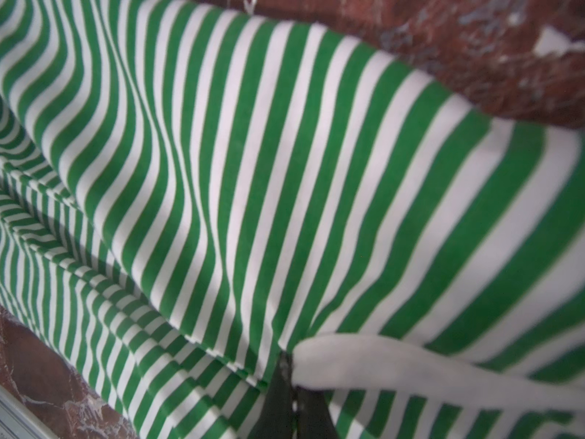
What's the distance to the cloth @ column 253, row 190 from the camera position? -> 3.3 in.
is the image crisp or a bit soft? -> A bit soft and blurry
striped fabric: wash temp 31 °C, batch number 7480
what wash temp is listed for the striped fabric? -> The listed wash temp is 31 °C.
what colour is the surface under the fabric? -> Reddish brown
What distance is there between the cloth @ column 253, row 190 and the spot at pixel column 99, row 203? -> 2.8 in.
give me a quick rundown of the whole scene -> A green and white striped cloth lies rumpled across a reddish-brown, marble-like surface and fills most of the view. Dark gripper tips are at the bottom edge, right by a plain white strip on the cloth. A pale, straight-edged object shows in the bottom left corner.
